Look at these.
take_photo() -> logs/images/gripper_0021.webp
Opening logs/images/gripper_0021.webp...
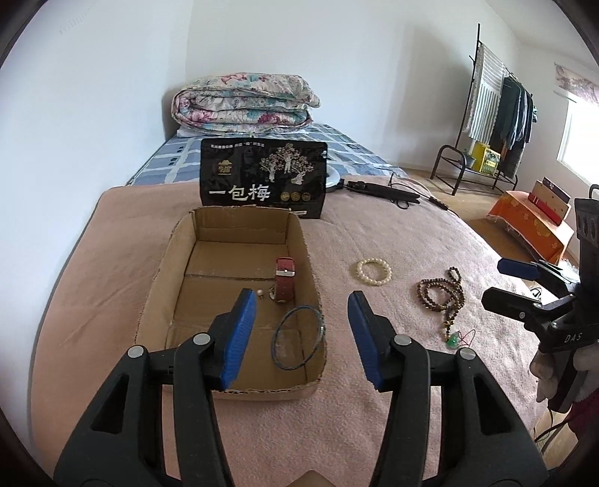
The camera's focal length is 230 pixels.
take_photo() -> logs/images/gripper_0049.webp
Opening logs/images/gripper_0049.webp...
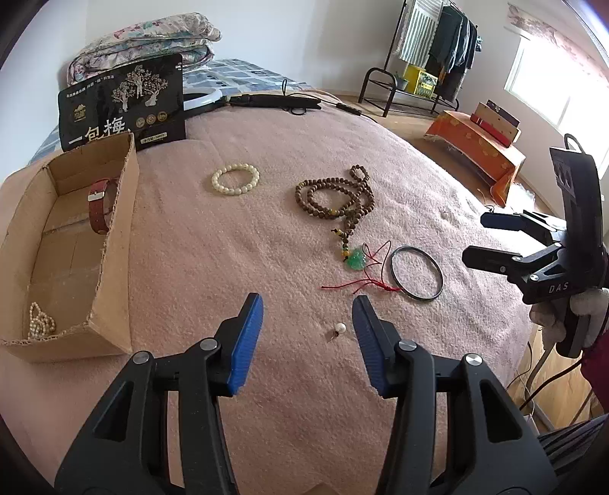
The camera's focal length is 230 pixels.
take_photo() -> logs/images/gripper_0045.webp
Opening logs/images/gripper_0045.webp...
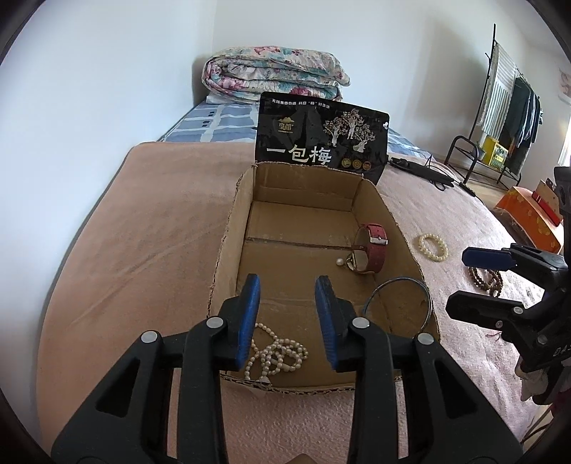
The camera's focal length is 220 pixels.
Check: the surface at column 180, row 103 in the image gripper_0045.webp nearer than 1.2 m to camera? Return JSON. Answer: {"value": true}
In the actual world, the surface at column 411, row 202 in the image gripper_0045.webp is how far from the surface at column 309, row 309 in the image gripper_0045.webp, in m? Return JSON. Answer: {"value_m": 0.323}
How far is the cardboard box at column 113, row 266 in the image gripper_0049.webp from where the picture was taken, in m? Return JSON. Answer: {"value_m": 0.125}
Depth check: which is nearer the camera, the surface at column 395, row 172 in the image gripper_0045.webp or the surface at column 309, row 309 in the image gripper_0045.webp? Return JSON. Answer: {"value": "surface at column 309, row 309 in the image gripper_0045.webp"}
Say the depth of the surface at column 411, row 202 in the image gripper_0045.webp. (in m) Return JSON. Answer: {"value_m": 0.389}
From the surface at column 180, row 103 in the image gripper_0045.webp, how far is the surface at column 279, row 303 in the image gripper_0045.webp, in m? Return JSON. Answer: {"value_m": 0.854}
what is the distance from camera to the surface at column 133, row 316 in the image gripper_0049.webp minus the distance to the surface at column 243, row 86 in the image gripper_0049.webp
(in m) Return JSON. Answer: {"value_m": -0.472}
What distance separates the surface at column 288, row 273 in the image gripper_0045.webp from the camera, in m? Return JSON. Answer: {"value_m": 0.228}
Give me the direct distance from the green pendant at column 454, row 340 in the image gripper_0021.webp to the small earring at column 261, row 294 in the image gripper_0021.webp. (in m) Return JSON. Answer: {"value_m": 0.281}
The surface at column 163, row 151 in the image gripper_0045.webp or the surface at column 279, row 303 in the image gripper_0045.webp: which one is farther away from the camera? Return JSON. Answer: {"value": "surface at column 163, row 151 in the image gripper_0045.webp"}
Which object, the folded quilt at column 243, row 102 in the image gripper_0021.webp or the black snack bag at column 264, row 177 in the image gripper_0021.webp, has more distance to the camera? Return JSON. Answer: {"value": "folded quilt"}
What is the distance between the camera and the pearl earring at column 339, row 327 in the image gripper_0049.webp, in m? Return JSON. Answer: {"value_m": 0.174}
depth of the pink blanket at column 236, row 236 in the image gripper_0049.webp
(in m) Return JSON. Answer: {"value_m": 0.218}
